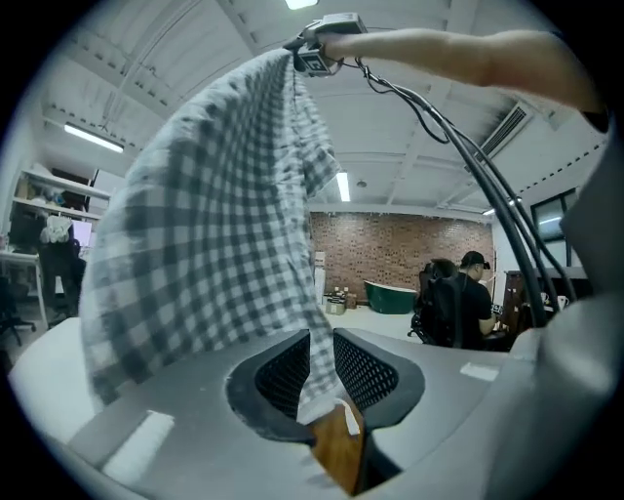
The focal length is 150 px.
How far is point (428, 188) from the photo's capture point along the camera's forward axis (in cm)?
265.5

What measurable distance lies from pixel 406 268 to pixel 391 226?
1153mm

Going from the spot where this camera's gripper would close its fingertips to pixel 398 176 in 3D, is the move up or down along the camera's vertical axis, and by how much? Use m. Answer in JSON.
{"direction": "up", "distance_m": 1.524}

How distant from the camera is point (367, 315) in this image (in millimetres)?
2829

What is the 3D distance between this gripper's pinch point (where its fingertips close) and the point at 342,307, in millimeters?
2985

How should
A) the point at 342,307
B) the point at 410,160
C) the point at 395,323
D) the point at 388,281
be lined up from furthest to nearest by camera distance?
the point at 388,281, the point at 342,307, the point at 395,323, the point at 410,160

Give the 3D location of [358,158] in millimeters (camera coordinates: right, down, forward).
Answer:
(733, -1630, 2226)

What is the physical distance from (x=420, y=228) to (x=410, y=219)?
349 mm

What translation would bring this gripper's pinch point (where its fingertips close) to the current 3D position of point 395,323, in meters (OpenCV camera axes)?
(1.463, 1.244, 2.270)

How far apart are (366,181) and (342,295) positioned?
2.489m

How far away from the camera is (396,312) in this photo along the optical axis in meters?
2.882

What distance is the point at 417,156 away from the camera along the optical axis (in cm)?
185.6

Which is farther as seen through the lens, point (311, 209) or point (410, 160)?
point (311, 209)

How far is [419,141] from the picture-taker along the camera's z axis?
143.0cm

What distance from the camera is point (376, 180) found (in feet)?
9.147

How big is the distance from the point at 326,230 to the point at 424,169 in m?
2.663

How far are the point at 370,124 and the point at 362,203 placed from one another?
2455 millimetres

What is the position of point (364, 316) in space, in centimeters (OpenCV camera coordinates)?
(98.7, 129.0, 278.5)

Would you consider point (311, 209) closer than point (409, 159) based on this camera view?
No

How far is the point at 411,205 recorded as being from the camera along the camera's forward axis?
11.336ft

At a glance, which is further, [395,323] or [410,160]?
[395,323]

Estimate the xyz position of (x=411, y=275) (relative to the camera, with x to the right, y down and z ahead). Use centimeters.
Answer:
(247.7, 57.6, 338.3)

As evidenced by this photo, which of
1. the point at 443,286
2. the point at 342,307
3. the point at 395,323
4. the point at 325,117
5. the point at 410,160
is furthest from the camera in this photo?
the point at 342,307

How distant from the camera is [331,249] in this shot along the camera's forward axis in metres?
3.878

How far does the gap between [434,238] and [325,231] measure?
2.963m

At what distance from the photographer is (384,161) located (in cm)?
217.7
